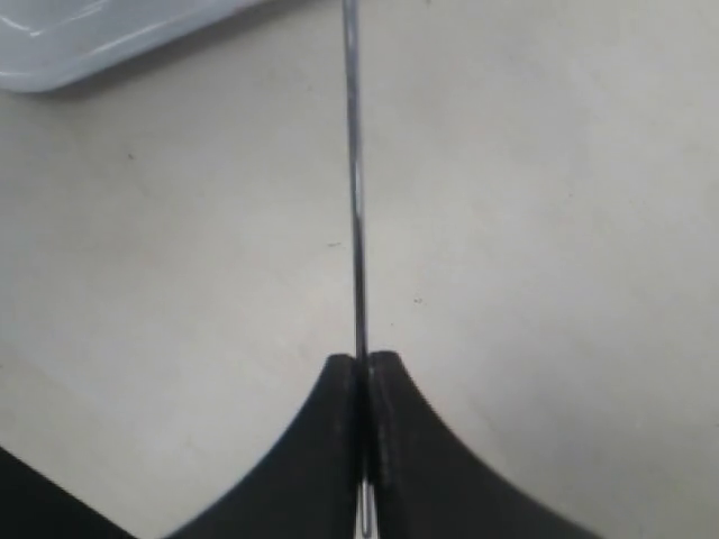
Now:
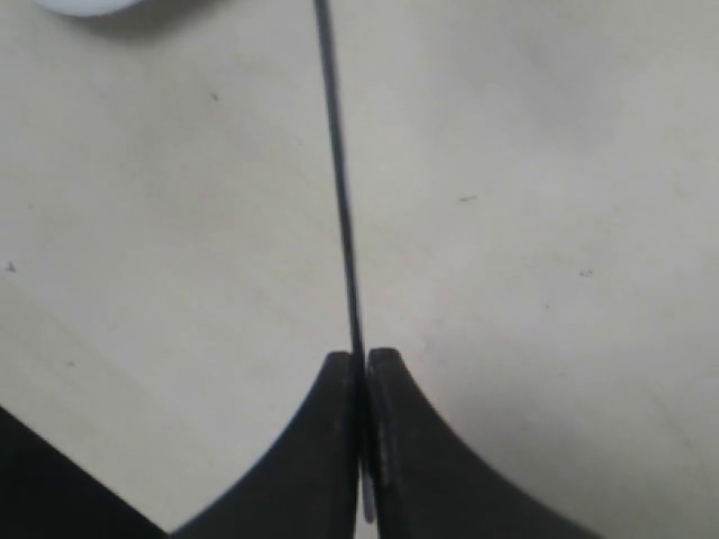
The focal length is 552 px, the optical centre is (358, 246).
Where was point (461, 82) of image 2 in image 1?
[327, 162]
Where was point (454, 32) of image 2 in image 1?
[322, 125]
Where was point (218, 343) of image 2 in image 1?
[127, 353]
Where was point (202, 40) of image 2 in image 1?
[121, 114]
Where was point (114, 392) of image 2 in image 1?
[33, 393]
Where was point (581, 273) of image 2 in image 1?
[414, 305]
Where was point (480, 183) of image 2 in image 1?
[341, 236]
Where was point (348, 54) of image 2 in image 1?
[241, 134]
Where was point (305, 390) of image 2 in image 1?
[200, 391]
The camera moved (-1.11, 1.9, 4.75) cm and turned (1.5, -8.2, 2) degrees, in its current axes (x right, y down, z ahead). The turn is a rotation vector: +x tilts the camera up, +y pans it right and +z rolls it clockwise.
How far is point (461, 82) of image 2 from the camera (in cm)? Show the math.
Match in image 1: (327, 162)
Lens distortion: small
Corrected for the turn = (327, 162) rotated by (-1.5, 8.2, -2) degrees = (403, 176)
Parallax in y = 176 - 82 = 94 px
Pixels from centre = 176 - 246 = -70 px
Depth = (focal length × move down - pixels from centre × move ahead) / parallax = (552 × 1.9 - (-70) × 4.75) / 94 = (1048.8 - (-332.5)) / 94 = 1381.3 / 94 = 14.7 cm
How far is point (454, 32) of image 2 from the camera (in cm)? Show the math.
Match in image 1: (322, 125)
Lens distortion: small
Corrected for the turn = (322, 125) rotated by (-1.5, 8.2, -2) degrees = (397, 140)
Parallax in y = 140 - 32 = 108 px
Pixels from centre = 140 - 246 = -106 px
Depth = (focal length × move down - pixels from centre × move ahead) / parallax = (552 × 1.9 - (-106) × 4.75) / 108 = (1048.8 - (-503.5)) / 108 = 1552.3 / 108 = 14.4 cm
